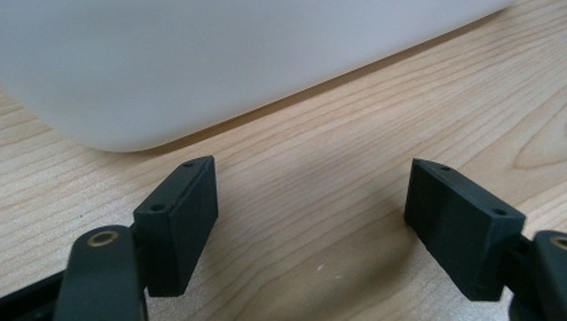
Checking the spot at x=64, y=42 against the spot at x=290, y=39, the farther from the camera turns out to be the spot at x=290, y=39.
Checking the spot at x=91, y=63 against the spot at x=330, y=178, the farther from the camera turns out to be the spot at x=330, y=178.
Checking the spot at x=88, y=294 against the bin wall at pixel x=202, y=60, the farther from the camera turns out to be the bin wall at pixel x=202, y=60.
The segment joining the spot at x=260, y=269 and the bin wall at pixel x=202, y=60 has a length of 7.0 centimeters.
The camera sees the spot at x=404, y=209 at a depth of 10.7 centimeters.
